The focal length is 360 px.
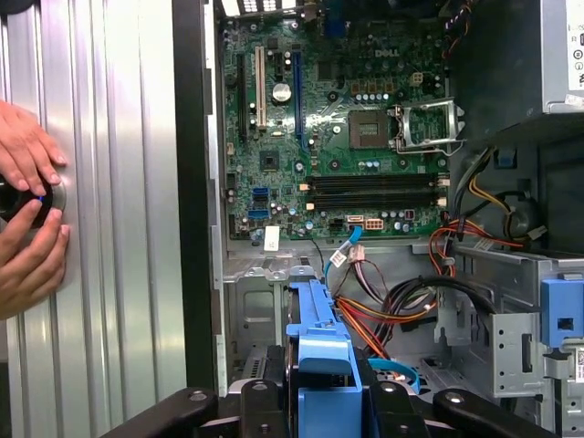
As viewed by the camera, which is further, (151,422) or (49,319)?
(49,319)

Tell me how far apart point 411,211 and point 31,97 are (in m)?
0.451

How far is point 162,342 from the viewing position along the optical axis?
1.370 feet

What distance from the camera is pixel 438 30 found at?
39.0 centimetres

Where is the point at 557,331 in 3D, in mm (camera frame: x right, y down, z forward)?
(184, 75, 247)

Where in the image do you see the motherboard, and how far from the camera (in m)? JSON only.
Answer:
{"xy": [338, 137], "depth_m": 0.395}

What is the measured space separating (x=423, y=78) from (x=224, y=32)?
0.731ft

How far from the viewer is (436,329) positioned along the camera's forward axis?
0.358 metres

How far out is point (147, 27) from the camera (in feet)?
1.345

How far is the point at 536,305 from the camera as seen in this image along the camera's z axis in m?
0.259

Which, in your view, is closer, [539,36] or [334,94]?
[539,36]

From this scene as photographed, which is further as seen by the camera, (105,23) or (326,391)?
(105,23)

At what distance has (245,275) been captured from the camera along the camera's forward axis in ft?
0.859

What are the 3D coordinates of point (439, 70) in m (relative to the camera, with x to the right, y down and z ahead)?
(0.161, -0.168, 0.392)

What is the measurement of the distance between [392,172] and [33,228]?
1.295ft

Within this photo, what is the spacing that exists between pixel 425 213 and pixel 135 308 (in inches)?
13.68

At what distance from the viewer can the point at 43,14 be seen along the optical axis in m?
0.410

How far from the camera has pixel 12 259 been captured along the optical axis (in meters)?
0.372
